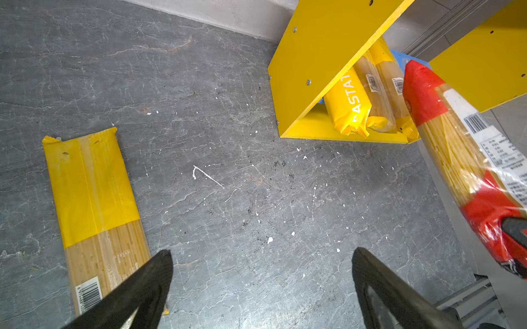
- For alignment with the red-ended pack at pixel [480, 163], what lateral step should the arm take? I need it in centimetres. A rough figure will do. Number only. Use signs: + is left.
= -26
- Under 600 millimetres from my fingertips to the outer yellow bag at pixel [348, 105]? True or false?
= true
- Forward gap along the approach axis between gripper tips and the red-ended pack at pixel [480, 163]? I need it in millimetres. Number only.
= 127
